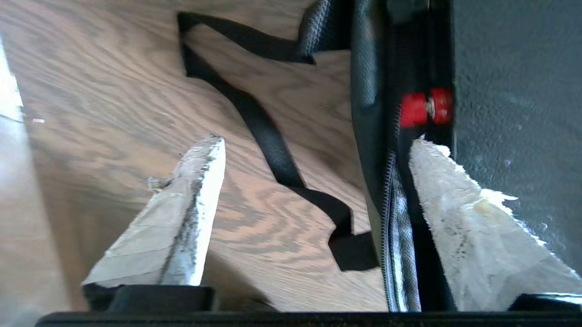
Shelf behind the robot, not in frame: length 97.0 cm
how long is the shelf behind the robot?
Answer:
97.0 cm
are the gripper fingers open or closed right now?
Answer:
open, spread wide apart
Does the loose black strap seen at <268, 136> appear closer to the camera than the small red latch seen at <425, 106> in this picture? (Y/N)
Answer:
N
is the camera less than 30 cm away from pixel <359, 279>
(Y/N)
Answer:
N
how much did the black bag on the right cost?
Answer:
can't tell from a photo
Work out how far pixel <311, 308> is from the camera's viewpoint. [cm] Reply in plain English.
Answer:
41.6 cm.
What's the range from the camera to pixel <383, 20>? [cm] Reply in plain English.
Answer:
Around 12.0 cm.
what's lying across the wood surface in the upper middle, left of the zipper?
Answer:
It's a long black strap, bent into a loose loop.
